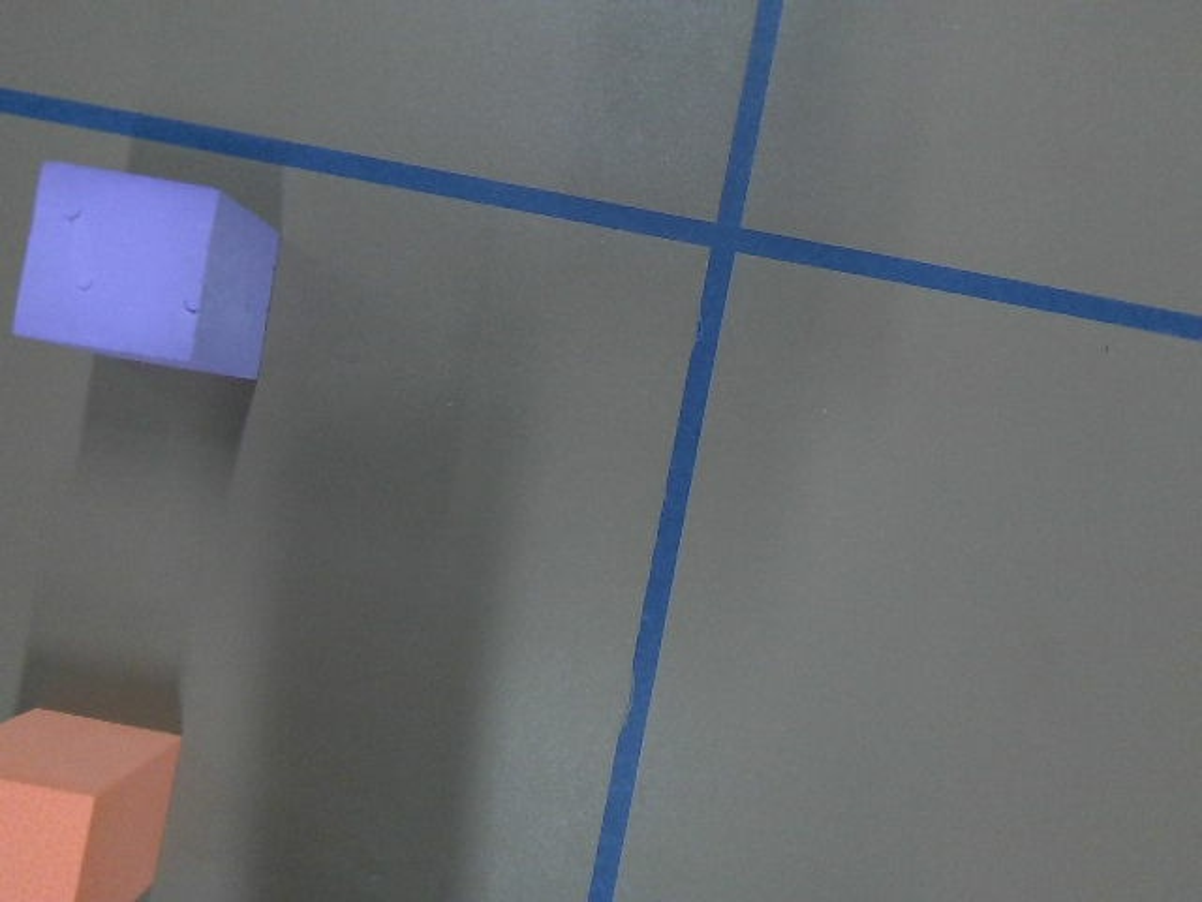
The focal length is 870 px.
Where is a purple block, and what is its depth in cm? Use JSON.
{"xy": [141, 262], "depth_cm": 29.3}
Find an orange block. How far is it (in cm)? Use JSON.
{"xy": [74, 807], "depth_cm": 28.9}
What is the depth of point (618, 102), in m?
0.36
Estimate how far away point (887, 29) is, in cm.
36.3
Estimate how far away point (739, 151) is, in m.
0.36
